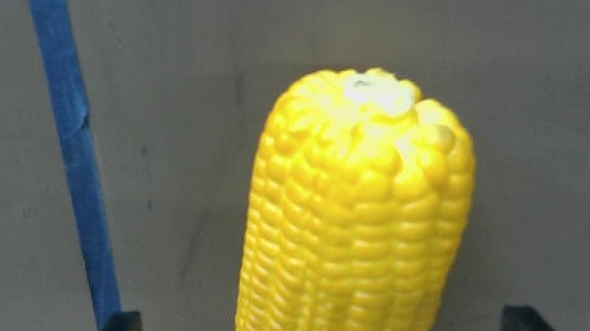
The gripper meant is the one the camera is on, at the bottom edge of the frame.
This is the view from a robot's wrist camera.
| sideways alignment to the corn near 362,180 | Right by 0.6 cm |
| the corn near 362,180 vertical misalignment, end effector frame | Up by 4.8 cm |
